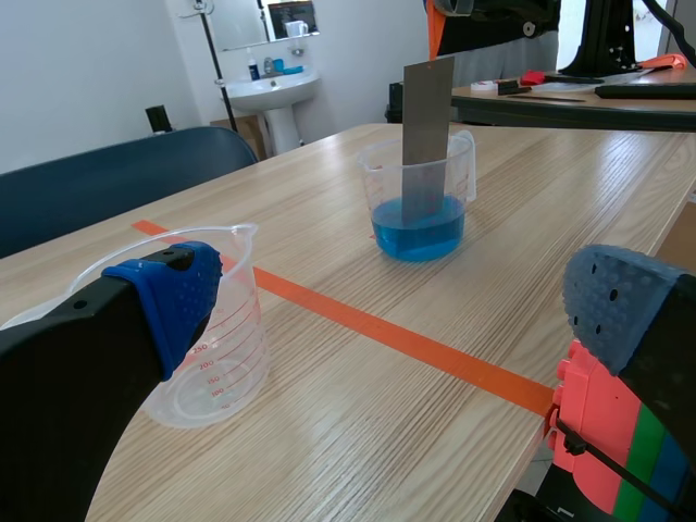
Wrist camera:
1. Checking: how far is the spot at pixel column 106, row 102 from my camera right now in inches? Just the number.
83.3
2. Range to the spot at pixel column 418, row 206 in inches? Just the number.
12.9
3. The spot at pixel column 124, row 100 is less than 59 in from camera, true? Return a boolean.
false
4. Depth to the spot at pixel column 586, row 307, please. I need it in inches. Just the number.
3.8
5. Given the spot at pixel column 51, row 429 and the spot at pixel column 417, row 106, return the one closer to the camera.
spot at pixel column 51, row 429
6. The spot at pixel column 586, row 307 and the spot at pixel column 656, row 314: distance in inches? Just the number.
0.8
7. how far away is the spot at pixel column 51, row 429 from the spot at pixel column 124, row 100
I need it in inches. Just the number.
100.2
